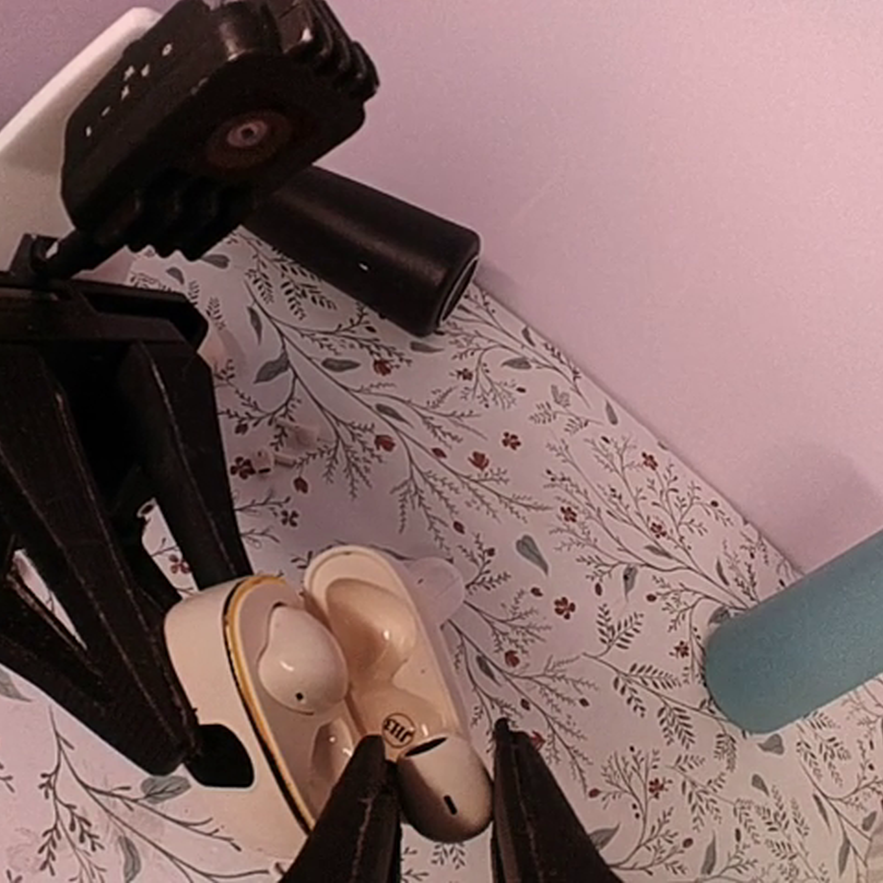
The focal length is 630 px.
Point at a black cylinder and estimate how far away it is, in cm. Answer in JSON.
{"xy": [399, 257], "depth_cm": 46.7}
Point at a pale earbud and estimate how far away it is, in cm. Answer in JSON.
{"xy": [299, 666], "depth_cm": 9.1}
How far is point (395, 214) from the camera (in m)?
0.477
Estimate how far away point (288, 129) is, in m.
0.094
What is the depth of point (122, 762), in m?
0.257
